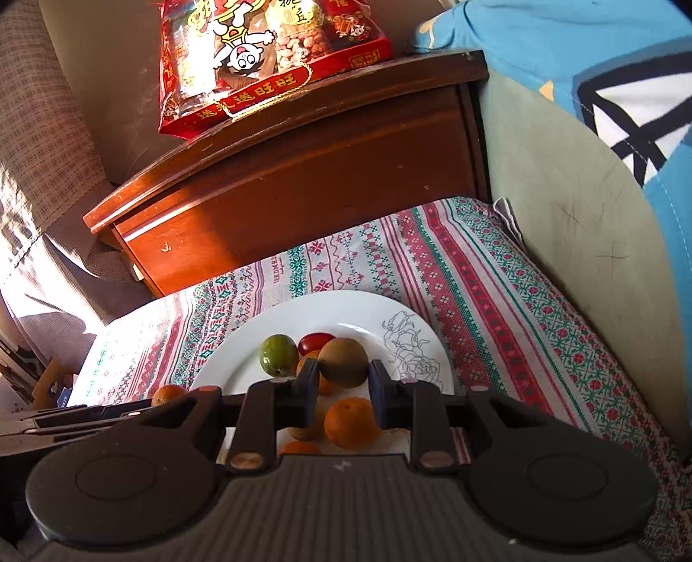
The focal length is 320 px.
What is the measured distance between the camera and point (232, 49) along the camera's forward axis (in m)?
0.357

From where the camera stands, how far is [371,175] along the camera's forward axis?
1.023 feet

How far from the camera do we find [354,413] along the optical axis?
170 mm

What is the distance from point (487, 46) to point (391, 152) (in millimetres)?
144

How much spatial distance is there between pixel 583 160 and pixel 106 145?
3.116 feet

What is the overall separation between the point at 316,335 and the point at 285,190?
0.166 meters

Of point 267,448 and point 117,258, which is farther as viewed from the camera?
point 117,258

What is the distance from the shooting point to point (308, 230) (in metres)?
0.352

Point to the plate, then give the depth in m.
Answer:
(329, 311), 0.265 m

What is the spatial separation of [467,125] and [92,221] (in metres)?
0.458

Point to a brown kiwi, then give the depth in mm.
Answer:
(344, 361), 134 mm

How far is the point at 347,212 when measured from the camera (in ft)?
1.113

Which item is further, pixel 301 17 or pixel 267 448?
pixel 301 17

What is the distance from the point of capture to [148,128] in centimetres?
62.1

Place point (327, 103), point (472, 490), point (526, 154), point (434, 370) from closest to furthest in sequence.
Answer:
point (472, 490) < point (434, 370) < point (526, 154) < point (327, 103)

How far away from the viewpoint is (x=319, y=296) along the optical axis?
278mm

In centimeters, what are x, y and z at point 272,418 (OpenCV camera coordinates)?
(-1.7, 3.1, 7.4)

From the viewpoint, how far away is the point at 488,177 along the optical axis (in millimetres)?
320

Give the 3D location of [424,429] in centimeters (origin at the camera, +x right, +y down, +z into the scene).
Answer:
(1.9, 3.2, 6.9)
